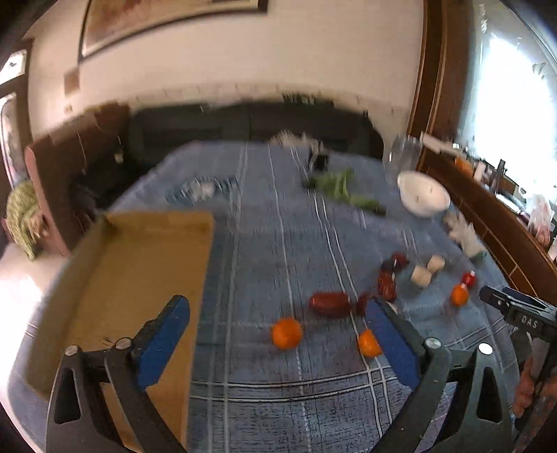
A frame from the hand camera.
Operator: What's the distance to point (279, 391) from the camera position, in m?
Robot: ~0.156 m.
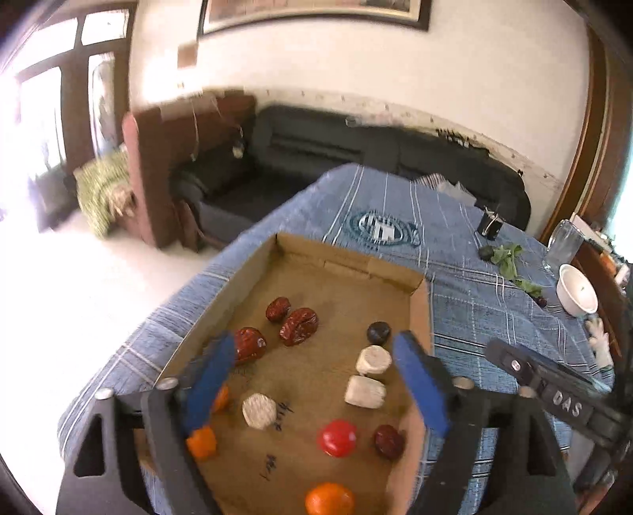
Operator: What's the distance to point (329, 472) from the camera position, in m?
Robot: ~0.141 m.
